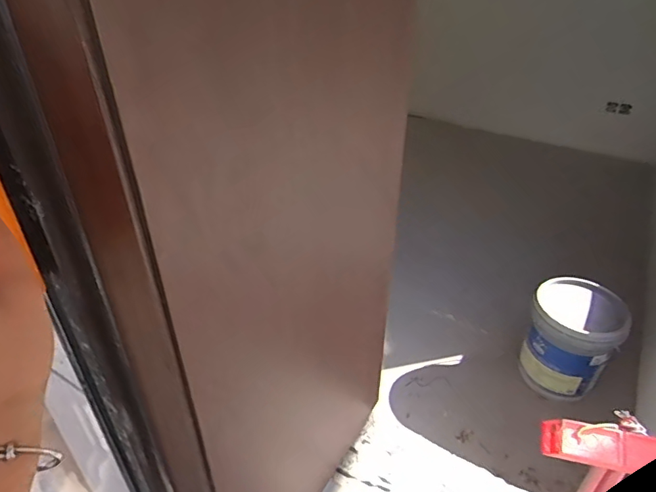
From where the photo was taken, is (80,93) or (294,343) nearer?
(80,93)

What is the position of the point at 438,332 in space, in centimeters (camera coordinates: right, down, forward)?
(47.4, 37.0, 202.8)

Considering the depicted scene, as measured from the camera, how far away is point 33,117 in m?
0.31

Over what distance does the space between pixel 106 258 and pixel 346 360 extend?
69.3 cm

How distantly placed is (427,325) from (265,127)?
1.74 m

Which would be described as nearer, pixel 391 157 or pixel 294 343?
pixel 391 157

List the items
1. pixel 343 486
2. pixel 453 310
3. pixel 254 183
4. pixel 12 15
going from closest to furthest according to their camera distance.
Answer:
1. pixel 12 15
2. pixel 254 183
3. pixel 343 486
4. pixel 453 310

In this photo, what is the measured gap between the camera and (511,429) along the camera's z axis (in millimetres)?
1664

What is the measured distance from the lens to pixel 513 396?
1.76 m

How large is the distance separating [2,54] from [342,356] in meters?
0.81

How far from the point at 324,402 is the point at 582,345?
966 millimetres

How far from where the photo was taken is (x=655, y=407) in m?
1.84

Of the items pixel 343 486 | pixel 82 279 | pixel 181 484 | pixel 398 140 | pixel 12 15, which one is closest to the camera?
pixel 12 15

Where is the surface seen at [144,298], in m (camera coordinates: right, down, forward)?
(-0.145, 0.042, 0.377)

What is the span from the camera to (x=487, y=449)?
5.308ft

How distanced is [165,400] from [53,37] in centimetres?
32.8

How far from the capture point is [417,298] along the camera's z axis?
2.01m

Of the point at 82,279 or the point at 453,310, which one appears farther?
the point at 453,310

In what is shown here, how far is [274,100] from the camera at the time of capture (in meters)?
0.42

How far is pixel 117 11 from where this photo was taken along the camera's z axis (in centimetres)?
26.7

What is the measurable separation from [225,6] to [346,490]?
86.7 centimetres

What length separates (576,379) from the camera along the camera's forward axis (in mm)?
1659

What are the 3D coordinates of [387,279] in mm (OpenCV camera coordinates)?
(111, 63, 887)
